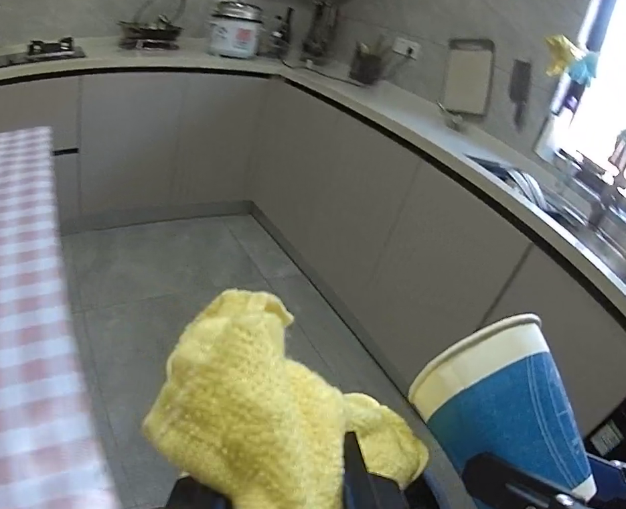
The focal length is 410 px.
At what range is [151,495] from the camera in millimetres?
868

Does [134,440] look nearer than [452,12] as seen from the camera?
Yes

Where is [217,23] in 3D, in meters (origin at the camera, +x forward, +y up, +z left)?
(1.610, 1.066, 0.394)

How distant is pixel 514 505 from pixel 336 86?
1.685 meters

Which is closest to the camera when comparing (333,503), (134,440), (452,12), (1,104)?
(333,503)

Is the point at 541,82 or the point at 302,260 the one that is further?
the point at 302,260

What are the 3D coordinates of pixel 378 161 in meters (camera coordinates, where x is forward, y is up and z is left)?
(1.371, 0.325, -0.224)

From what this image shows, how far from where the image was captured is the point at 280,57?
81.10 inches

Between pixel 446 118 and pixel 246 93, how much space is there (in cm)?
88.0

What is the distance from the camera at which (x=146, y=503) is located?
0.845 metres

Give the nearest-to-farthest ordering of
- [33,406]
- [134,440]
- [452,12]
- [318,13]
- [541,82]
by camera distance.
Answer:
[33,406]
[134,440]
[541,82]
[452,12]
[318,13]

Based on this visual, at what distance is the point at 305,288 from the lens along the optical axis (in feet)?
5.883

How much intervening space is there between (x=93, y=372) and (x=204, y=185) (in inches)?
42.98

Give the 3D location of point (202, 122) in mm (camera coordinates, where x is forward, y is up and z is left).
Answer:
(1741, 610, 480)

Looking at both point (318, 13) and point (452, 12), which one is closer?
point (452, 12)

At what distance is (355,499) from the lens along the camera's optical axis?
3.04 inches

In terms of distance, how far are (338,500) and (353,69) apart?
222.1 cm

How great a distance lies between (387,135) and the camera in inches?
52.25

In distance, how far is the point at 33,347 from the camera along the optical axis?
19.3 cm

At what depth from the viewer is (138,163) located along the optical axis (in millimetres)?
1684

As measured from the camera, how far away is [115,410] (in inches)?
41.38

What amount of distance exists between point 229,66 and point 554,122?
1.347 m

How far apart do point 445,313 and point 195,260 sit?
1.088 meters
